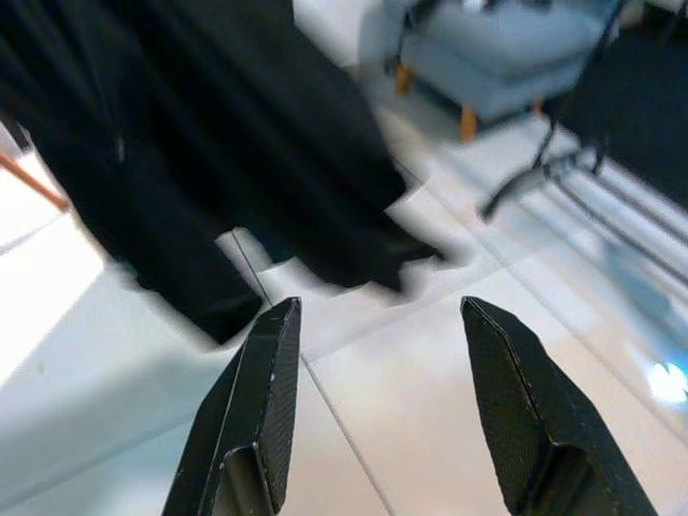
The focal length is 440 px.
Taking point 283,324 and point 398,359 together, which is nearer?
point 283,324

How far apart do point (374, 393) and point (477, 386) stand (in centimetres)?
75.2

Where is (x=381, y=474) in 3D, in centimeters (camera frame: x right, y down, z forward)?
(6.6, 37.4, 73.1)

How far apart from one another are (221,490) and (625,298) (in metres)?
1.11

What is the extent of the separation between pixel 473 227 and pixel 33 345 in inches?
38.77

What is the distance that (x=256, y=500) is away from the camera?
0.233ft

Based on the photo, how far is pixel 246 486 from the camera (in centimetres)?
6.8

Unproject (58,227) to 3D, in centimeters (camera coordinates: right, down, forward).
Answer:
(-65.5, -6.0, 100.2)

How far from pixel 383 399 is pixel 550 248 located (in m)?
0.57

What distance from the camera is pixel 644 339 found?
903 millimetres

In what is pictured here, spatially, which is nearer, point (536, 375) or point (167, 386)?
point (536, 375)

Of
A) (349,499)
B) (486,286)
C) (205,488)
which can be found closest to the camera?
(205,488)

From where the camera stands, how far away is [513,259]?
102.0 centimetres

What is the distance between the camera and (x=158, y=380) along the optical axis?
0.81 metres

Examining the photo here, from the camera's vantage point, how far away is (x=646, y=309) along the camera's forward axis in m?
0.95

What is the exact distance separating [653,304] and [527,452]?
1109 mm

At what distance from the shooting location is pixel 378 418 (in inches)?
30.96

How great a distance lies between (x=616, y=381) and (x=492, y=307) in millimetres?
932

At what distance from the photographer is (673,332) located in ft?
3.01

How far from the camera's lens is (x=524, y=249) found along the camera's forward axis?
1.04 m

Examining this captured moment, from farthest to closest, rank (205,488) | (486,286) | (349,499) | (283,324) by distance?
1. (486,286)
2. (349,499)
3. (283,324)
4. (205,488)

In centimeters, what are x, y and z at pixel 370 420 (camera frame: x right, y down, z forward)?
(5.1, 30.3, 78.3)
